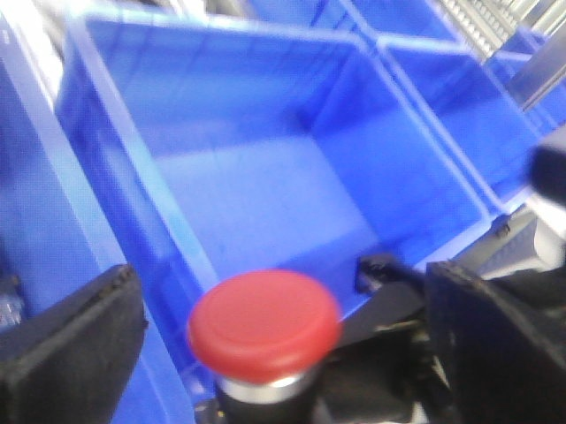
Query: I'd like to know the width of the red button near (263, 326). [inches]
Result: The red button near (263, 326) has a width of 1.7 inches.
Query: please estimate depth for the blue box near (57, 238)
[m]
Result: In camera coordinates, the blue box near (57, 238) has a depth of 0.282 metres.
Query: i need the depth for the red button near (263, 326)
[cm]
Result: The z-distance from the camera to the red button near (263, 326) is 12.0 centimetres.
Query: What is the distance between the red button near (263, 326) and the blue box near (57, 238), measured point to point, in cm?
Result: Straight-line distance, the red button near (263, 326) to the blue box near (57, 238): 21.4 centimetres.
